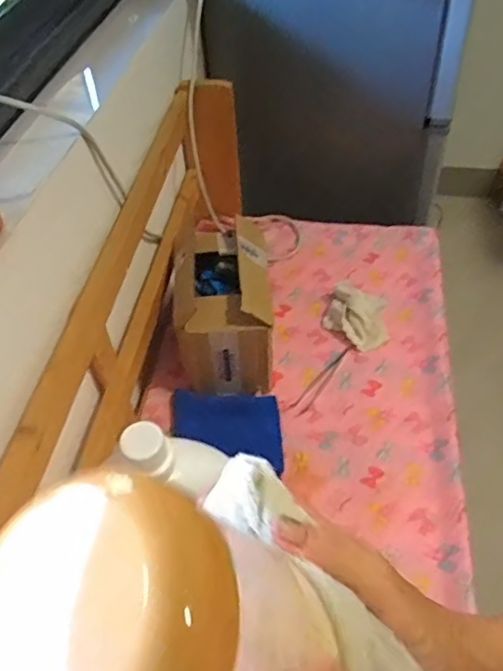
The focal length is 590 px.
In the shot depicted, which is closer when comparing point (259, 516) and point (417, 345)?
point (259, 516)

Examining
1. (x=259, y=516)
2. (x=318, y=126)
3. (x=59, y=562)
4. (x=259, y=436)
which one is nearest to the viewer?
(x=59, y=562)

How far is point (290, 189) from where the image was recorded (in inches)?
59.13

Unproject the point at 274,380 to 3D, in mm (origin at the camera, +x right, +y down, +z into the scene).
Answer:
(36, 72, 970)

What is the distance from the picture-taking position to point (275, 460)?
853mm

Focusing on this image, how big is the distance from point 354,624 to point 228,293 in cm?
67.0

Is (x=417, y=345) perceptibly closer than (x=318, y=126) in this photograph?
Yes

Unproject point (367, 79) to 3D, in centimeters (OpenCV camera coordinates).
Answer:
(22.7, -50.0, 114.0)

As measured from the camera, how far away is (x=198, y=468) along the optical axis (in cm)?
66.9

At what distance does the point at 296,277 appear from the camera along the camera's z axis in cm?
113.0

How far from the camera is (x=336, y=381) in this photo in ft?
3.198

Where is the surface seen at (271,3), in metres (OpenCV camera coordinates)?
(0.037, -0.600, 1.043)

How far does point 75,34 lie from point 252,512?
104.9 cm

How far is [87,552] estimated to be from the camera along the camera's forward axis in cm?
20.5

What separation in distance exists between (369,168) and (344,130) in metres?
0.112

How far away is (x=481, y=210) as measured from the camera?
201.6 centimetres

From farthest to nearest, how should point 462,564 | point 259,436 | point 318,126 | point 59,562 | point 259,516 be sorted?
point 318,126
point 259,436
point 462,564
point 259,516
point 59,562

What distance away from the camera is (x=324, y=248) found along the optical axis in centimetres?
115.2

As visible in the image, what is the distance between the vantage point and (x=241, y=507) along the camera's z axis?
0.285 metres

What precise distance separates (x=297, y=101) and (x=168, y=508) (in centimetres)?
123.3

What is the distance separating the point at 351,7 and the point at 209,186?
1.289ft

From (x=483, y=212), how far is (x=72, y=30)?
148.7 cm

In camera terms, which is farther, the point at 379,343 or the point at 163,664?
the point at 379,343
